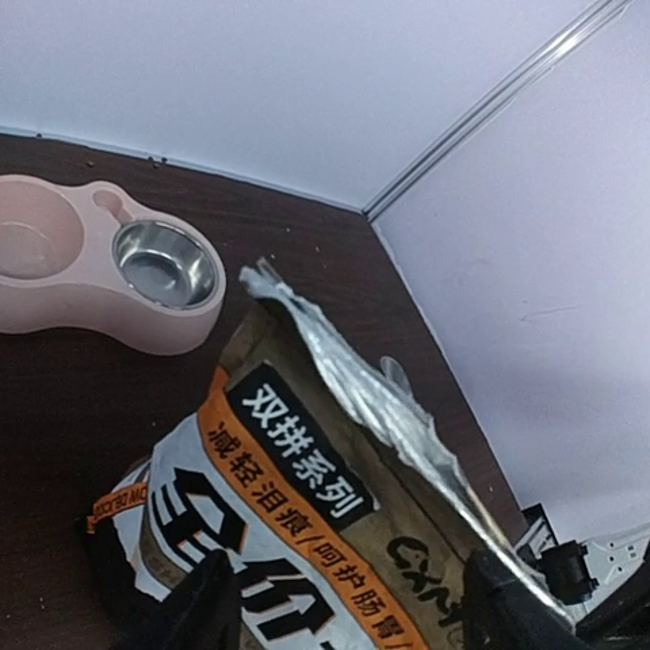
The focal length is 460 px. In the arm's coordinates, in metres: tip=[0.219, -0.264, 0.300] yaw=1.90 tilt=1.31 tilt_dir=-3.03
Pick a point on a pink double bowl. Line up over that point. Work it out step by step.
Pink double bowl: pixel (39, 253)
Spot straight below the gripper: (90, 630)
Error right in the picture ≈ -0.174 m
Error up in the picture ≈ 0.296 m
Picture right, in the arm's axes = (cos(yaw), sin(yaw)) = (cos(1.90), sin(1.90)) = (-0.323, 0.946)
Picture up, in the arm's axes = (-sin(yaw), cos(yaw)) = (-0.946, -0.323)
Move = error right × picture right + error up × picture up = -0.174 × (-0.323, 0.946) + 0.296 × (-0.946, -0.323) = (-0.224, -0.260) m
Goal = tip + move = (0.219, -0.264) + (-0.224, -0.260) = (-0.005, -0.524) m
Distance to move = √((-0.224)² + (-0.260)²) = 0.343 m
Already lined up (within 0.02 m)? 0.343 ≥ 0.02, so no
